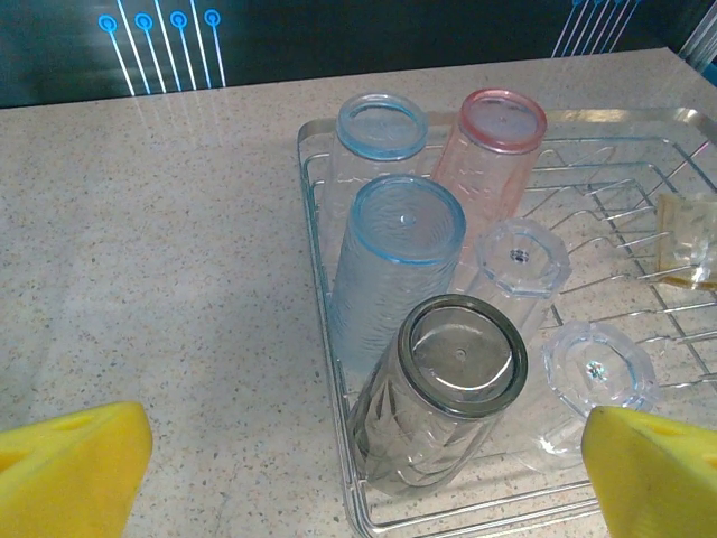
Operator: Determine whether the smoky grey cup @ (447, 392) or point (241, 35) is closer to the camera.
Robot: smoky grey cup @ (447, 392)
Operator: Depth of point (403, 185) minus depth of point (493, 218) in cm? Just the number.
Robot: -7.1
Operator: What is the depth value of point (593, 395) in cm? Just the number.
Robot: 24.7
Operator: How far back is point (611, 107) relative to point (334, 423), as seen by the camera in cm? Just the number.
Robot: 28.1
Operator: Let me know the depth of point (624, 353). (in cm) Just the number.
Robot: 25.9
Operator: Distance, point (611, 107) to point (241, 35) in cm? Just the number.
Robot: 51.0
